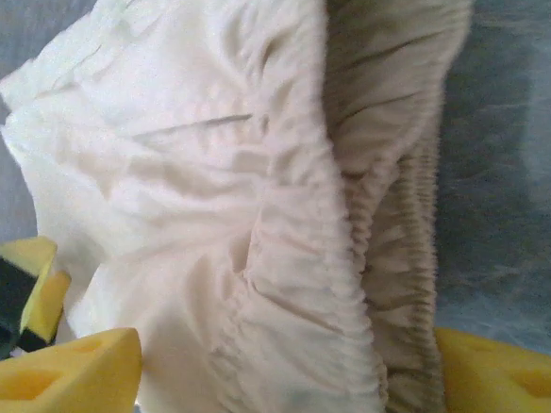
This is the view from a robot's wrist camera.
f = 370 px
Tell me the distance from the viewpoint to the surface at column 98, row 18.
[A] 5.5 inches
[B] 9.9 inches
Answer: [B] 9.9 inches
distance camera the gathered waistband seen at column 353, row 295
[A] 1.6 inches
[B] 2.6 inches
[C] 4.3 inches
Answer: [B] 2.6 inches
In terms of distance to the camera, which is greater: the surface at column 453, row 408 or the surface at column 516, row 172?
[A] the surface at column 516, row 172
[B] the surface at column 453, row 408
Answer: [A] the surface at column 516, row 172
What's the depth to the surface at column 382, row 322?
[A] 0.5 inches
[B] 3.5 inches
[C] 1.8 inches
[D] 0.9 inches
Answer: [B] 3.5 inches
I'd like to know which is nearer the camera: the surface at column 1, row 289 or the surface at column 337, row 213.
[A] the surface at column 337, row 213
[B] the surface at column 1, row 289
Answer: [A] the surface at column 337, row 213
Distance of the surface at column 337, row 213 relative to the gathered waistband seen at column 353, row 295?
[A] 0.6 inches
[B] 1.0 inches
Answer: [A] 0.6 inches
Quick one: depth of the surface at column 528, row 172?
[A] 2.7 inches
[B] 4.3 inches
Answer: [B] 4.3 inches
